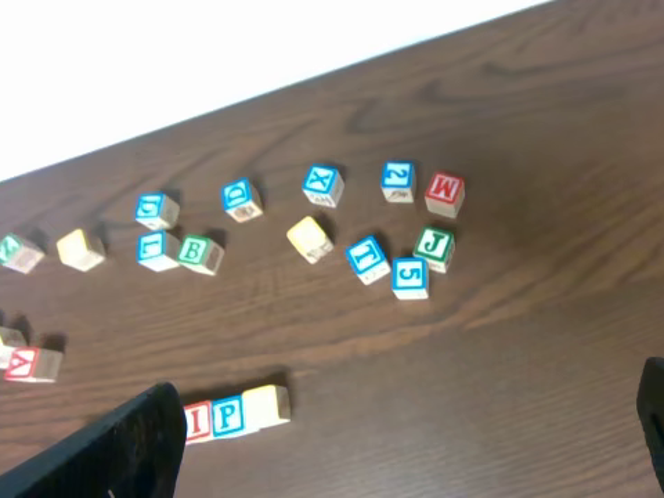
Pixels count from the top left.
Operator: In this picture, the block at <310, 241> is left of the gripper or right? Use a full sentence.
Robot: Relative to the end effector, the block at <310, 241> falls on the left.
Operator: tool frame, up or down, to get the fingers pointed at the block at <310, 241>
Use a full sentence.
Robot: In the gripper's own frame, the vertical direction toward the block at <310, 241> is down.
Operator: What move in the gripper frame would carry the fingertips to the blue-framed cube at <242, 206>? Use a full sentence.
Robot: The fingertips will meet the blue-framed cube at <242, 206> after a gripper-frame move of 16.3 centimetres left, 8.4 centimetres down and 36.8 centimetres forward.
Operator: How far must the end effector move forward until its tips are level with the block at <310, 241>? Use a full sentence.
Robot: For the fingertips to be even with the block at <310, 241>, the arm must advance 32.5 centimetres.
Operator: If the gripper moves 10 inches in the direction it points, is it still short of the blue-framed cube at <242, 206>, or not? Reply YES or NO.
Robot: YES.
